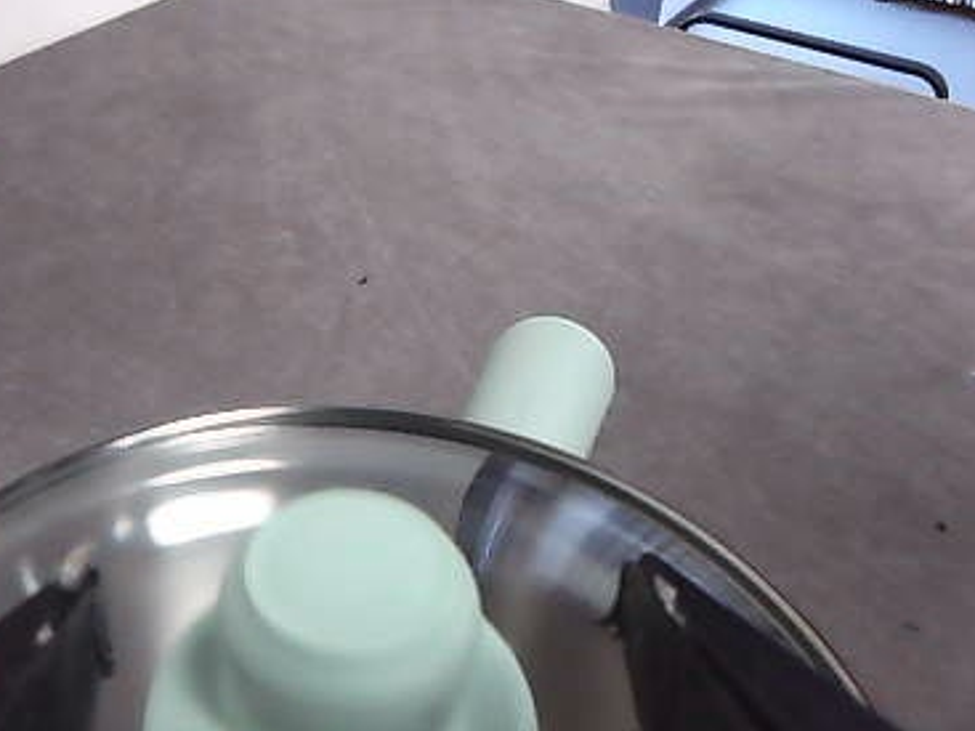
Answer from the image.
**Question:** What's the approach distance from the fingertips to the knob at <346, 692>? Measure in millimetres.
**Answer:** around 10 mm

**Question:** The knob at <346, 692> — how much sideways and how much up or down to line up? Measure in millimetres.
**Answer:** left by 3 mm, then down by 20 mm

